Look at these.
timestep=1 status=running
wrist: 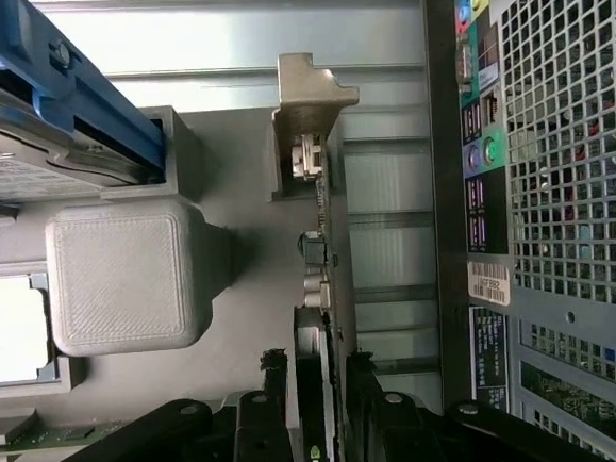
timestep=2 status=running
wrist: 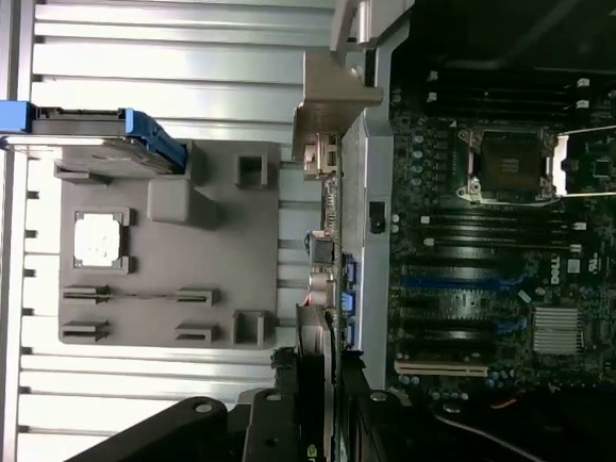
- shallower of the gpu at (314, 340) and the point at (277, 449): The point at (277, 449)
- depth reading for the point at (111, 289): 0.40 m
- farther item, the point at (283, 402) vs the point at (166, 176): The point at (166, 176)
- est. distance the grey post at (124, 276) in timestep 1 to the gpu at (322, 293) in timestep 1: 0.08 m
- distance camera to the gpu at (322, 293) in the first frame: 0.15 m
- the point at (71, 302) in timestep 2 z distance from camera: 0.38 m
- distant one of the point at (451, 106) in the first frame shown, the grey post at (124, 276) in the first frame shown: The point at (451, 106) in the first frame shown
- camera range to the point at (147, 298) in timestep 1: 0.08 m
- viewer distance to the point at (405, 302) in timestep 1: 0.23 m
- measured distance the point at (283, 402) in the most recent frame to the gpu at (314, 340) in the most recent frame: 0.04 m
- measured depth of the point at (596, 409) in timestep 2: 0.38 m
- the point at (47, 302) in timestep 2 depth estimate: 0.41 m
